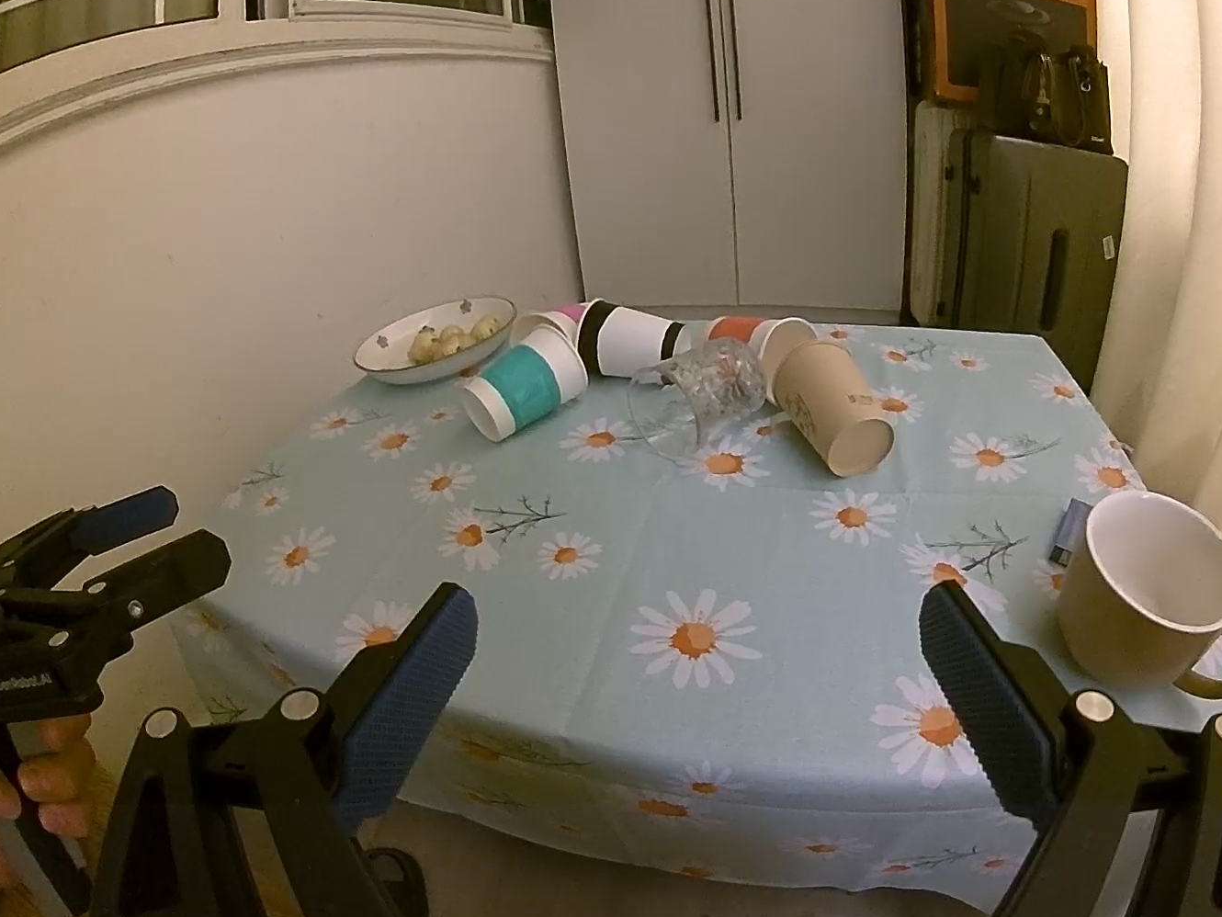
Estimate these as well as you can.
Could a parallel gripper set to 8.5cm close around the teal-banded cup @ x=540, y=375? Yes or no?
Yes.
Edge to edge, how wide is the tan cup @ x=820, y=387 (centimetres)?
5.7cm.
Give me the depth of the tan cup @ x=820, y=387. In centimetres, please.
38.5cm.
